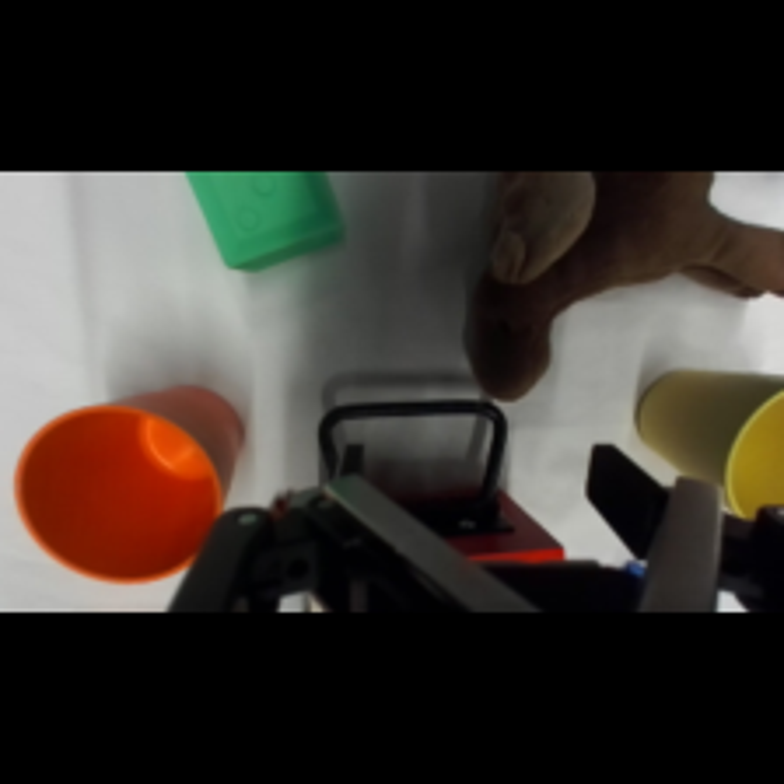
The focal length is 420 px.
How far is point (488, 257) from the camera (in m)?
0.25
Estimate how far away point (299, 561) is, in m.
0.10
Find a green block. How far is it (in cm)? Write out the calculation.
Pixel: (267, 215)
Opposite edges: (208, 222), (341, 222)
Span in pixels = 341 - 208 = 133 px
Physical span ≈ 5.8 cm
Depth = focal length * physical span / span in pixels = 420 * 5.8 / 133 = 18.3 cm
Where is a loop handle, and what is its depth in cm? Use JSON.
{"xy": [414, 446], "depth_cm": 26.8}
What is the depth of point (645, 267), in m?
0.21
